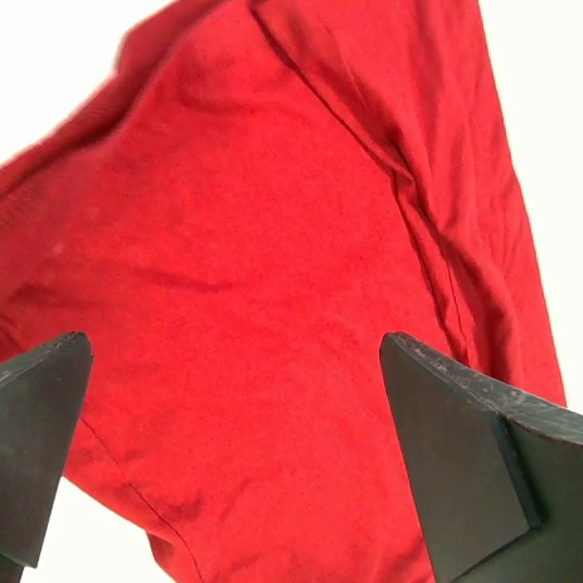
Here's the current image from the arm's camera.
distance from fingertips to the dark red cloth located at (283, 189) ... 5 in.
